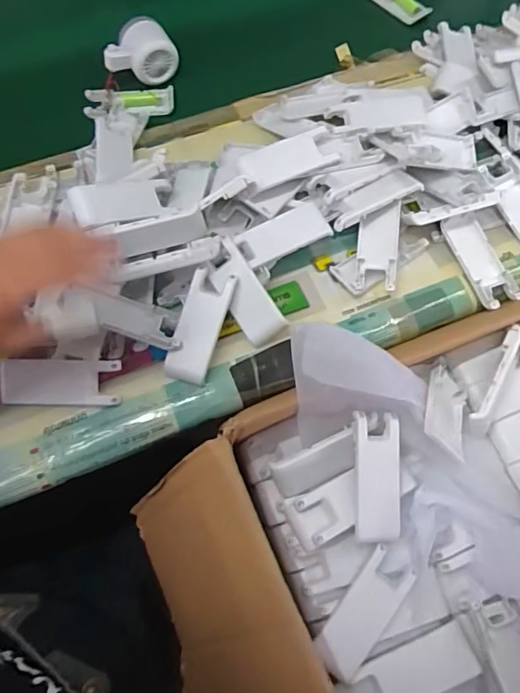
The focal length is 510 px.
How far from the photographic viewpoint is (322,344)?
14.68 inches

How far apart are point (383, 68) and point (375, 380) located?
1.524 feet

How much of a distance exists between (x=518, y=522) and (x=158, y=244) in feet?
1.32

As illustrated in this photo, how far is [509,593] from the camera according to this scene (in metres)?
0.40

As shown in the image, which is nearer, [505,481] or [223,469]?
[223,469]

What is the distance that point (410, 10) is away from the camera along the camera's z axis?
0.70m

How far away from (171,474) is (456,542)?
24.7cm

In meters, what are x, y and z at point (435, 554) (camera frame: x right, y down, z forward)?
(0.148, 0.175, 0.430)

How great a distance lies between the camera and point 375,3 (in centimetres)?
72.5

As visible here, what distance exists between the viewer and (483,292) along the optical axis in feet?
1.62

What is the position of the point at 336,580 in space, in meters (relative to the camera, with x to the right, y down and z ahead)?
(0.063, 0.191, 0.418)

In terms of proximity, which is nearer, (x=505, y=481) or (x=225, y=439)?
(x=225, y=439)

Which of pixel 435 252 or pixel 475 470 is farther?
pixel 435 252

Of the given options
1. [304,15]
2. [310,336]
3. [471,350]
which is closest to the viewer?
[310,336]

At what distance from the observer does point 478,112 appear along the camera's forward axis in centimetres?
54.6

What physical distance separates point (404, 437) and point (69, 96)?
581 millimetres

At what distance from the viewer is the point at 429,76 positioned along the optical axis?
2.060ft

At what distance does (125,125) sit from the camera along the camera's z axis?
0.57m

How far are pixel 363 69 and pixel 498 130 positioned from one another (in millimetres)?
191

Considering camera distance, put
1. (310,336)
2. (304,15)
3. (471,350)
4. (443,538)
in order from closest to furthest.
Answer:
(310,336)
(443,538)
(471,350)
(304,15)

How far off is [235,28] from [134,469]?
62.8 centimetres

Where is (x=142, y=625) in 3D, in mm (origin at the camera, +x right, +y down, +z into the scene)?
(-123, 292, 538)

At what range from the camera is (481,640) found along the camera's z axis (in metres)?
0.41
